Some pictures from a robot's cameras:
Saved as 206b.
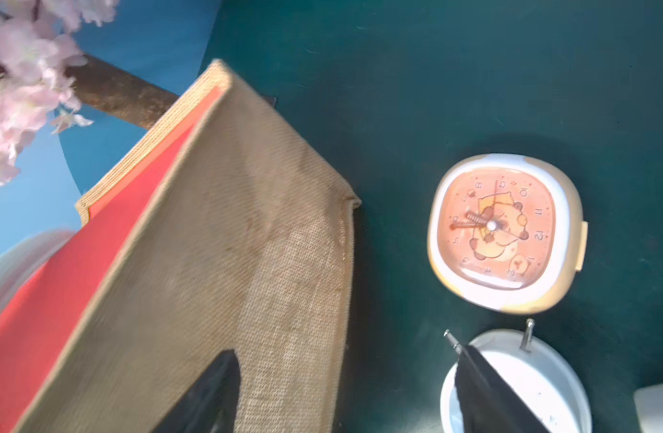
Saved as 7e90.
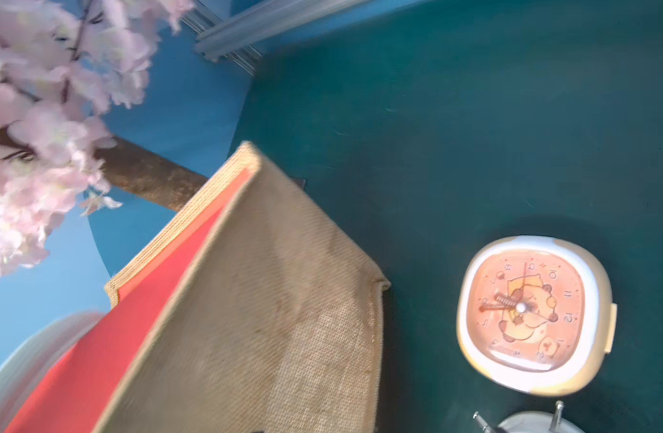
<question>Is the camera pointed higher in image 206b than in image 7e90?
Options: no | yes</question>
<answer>no</answer>
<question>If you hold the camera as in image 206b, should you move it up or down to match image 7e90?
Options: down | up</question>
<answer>up</answer>
